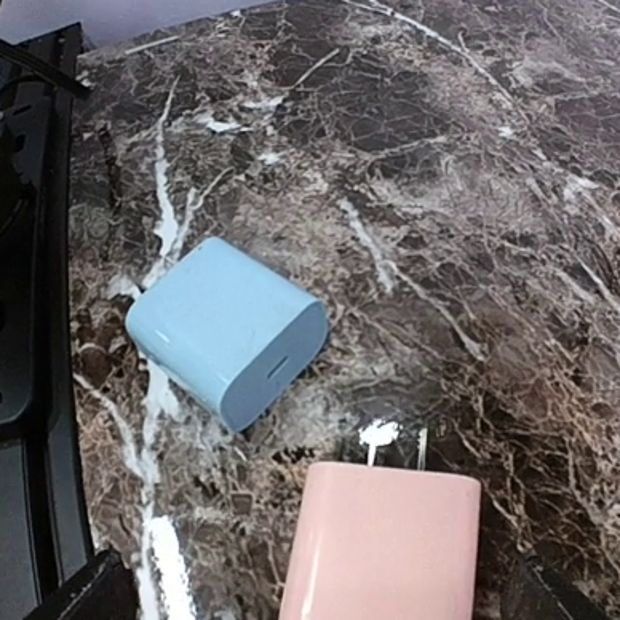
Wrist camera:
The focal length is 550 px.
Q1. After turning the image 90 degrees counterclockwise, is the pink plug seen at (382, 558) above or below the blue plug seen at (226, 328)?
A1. above

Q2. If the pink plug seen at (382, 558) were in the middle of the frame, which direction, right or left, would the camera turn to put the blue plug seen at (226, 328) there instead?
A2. left

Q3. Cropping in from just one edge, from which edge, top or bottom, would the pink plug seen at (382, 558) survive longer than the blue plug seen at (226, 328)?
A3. top

